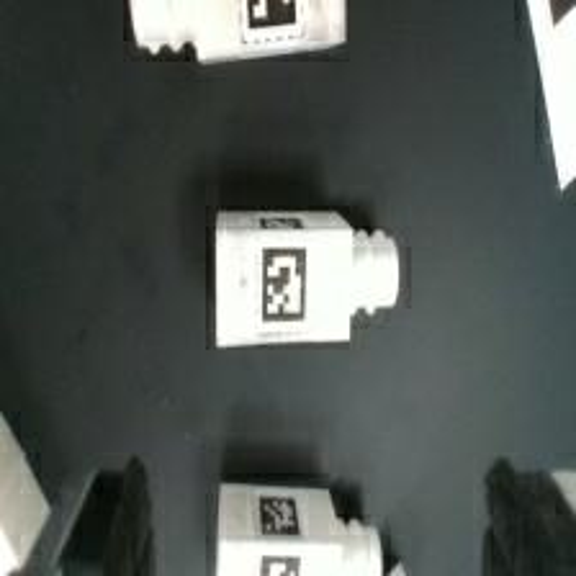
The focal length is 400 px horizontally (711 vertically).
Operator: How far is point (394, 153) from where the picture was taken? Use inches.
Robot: 8.4 in
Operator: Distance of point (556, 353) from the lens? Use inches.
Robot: 9.7 in
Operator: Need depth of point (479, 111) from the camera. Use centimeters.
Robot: 21.9 cm
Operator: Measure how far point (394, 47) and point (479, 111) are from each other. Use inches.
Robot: 2.1 in
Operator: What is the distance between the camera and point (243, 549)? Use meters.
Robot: 0.199 m
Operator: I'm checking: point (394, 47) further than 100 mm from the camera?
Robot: yes
